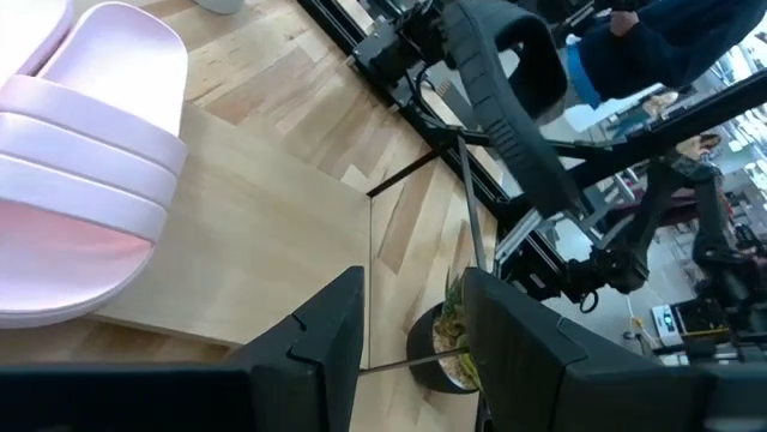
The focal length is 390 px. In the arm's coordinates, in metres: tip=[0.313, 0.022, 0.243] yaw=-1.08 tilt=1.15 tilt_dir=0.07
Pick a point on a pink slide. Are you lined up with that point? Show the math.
Pink slide: pixel (94, 149)
Where the gripper would land, going straight down: (150, 414)
Gap right in the image ≈ -0.097 m
Gap up in the image ≈ 0.112 m
Image right, in the arm's axes = (cos(yaw), sin(yaw)) = (cos(-1.08), sin(-1.08)) = (0.471, -0.882)
Image up, in the arm's axes = (-sin(yaw), cos(yaw)) = (0.882, 0.471)
Move = gap right · image right + gap up · image up = -0.097 · (0.471, -0.882) + 0.112 · (0.882, 0.471) = (0.053, 0.138) m
New position = tip + move = (0.313, 0.022) + (0.053, 0.138) = (0.366, 0.160) m
Distance to move = √(0.053² + 0.138²) = 0.148 m
Lined up (within 0.02 m)? 0.148 ≥ 0.02, so no
